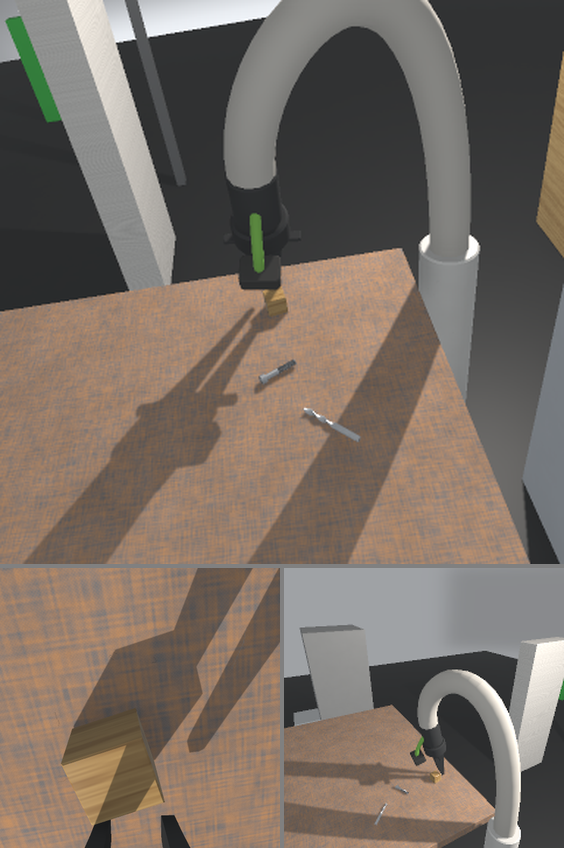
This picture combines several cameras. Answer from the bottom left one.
Q1. Next, the distance between the point at x=194, y=755 and the cube at pixel x=112, y=767. I need it in centimetres. No need to be exact.
A1. About 5 cm

Q2. Find the difference in distance from the camera, the point at x=251, y=792 versus the cube at pixel x=112, y=767. I need it in centimetres. No need to be exact.
A2. About 5 cm

Q3. Report the depth value at the point at x=226, y=727. I need it in centimetres. No need to be exact.
A3. About 12 cm

Q4. is the point at x=166, y=776 more distant from the lens than the point at x=168, y=660
Yes or no?
A4. Yes

